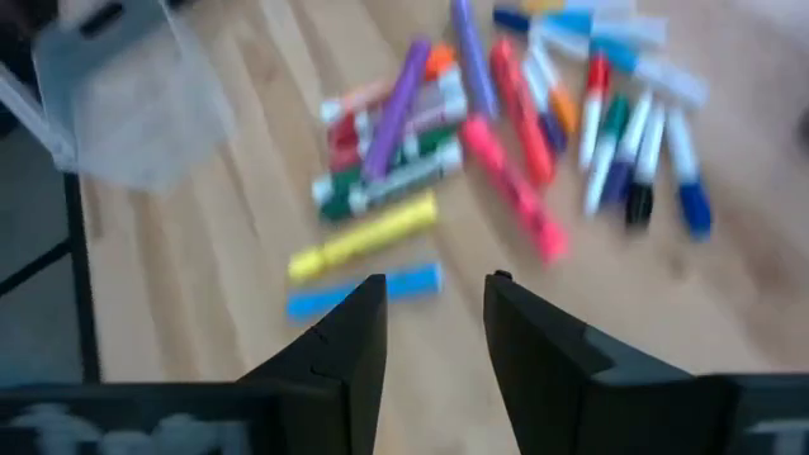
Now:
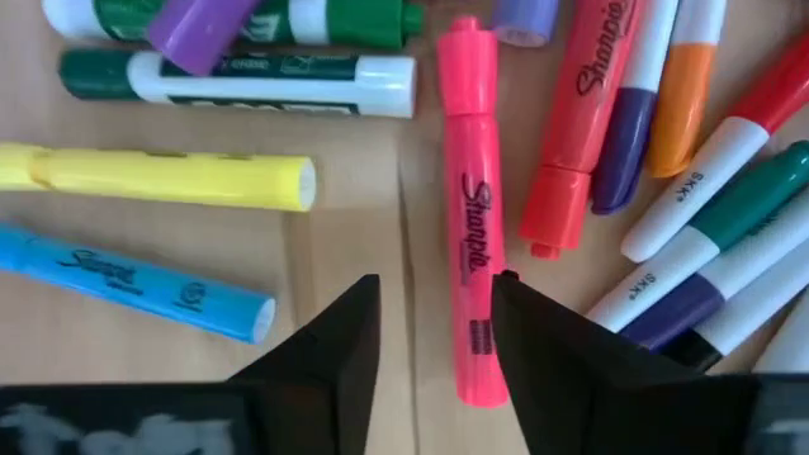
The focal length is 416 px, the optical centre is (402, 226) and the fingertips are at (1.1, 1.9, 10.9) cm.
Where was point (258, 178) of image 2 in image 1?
[413, 212]
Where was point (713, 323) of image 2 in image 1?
[636, 174]
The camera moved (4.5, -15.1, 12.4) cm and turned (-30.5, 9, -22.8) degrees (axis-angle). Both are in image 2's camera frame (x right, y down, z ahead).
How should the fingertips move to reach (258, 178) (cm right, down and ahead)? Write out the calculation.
Same point in image 1: (413, 212)
Lens distortion: small
Corrected for the turn = (413, 212) rotated by (30.5, -9, 22.8) degrees = (399, -40)
Shift in y = -40 − 178 = -218 px
Pixels from centre = -40 − 226 = -266 px
Depth = (focal length × move down − pixels from centre × move ahead) ÷ shift = (416 × (-15.1) − (-266) × 12.4) ÷ (-218) = (-6281.6 − (-3298.4)) ÷ (-218) = -2983.2 ÷ (-218) = 13.7 cm
Right of the camera = (x − centre x) × depth ÷ focal length = (258 − 402) × 13.7 ÷ 416 = -4.7 cm
Down from the camera = (y − centre y) × depth ÷ focal length = (178 − 226) × 13.7 ÷ 416 = -1.6 cm
From the fingertips = (right, down, depth) − fingertips = (-4.7, -1.6, 13.7) − (1.1, 1.9, 10.9) = (-5.8, -3.5, 2.8) cm
Between the fingers? no
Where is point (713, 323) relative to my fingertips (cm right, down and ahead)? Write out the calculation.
Same point in image 1: (636, 174)
Lens distortion: small
Corrected for the turn = (636, 174) rotated by (30.5, -9, 22.8) degrees = (634, 32)
Shift in y = 32 − 323 = -291 px
Pixels from centre = 32 − 226 = -194 px
Depth = (focal length × move down − pixels from centre × move ahead) ÷ shift = (416 × (-15.1) − (-194) × 12.4) ÷ (-291) = (-6281.6 − (-2405.6)) ÷ (-291) = -3876 ÷ (-291) = 13.3 cm
Right of the camera ≈ 10.1 cm
Down from the camera ≈ 3.2 cm
From the fingertips = (right, down, depth) − fingertips = (10.1, 3.2, 13.3) − (1.1, 1.9, 10.9) = (9.0, 1.3, 2.4) cm
Between the fingers? no
